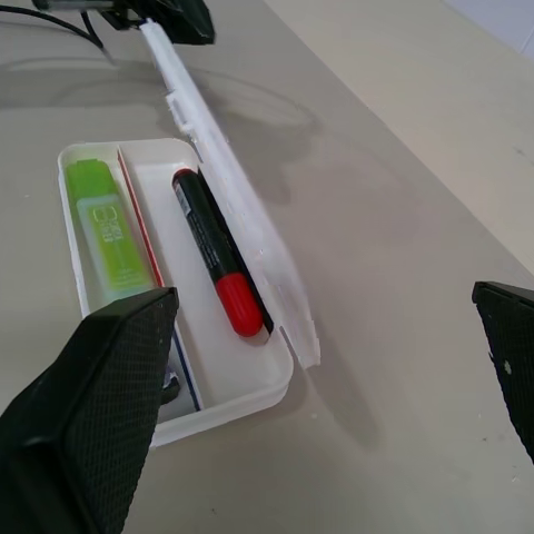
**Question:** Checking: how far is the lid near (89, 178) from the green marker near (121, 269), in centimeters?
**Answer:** 7.2 centimeters

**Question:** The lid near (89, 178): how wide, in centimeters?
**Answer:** 2.6 centimeters

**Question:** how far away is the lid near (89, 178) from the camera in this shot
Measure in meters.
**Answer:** 0.271 meters

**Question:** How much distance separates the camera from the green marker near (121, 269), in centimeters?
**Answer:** 23.9 centimeters

